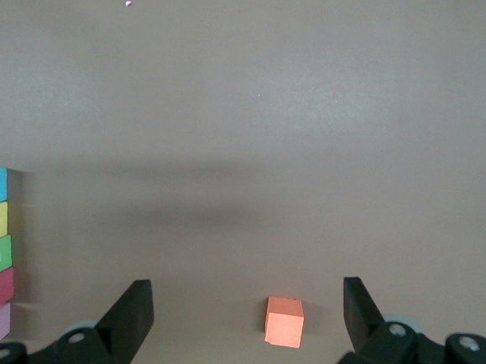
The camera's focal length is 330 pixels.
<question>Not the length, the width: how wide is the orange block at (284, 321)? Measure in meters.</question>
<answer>0.063 m.</answer>
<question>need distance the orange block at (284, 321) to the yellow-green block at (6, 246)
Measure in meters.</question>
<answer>0.521 m.</answer>
